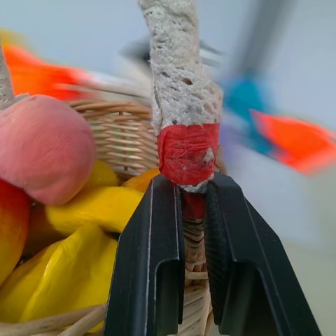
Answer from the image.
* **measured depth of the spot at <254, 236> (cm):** 7
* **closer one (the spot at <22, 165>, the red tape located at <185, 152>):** red tape located at <185, 152>
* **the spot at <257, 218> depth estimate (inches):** 3
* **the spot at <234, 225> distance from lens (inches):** 3
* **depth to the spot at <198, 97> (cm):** 7
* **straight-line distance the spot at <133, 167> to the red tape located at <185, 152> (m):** 0.19
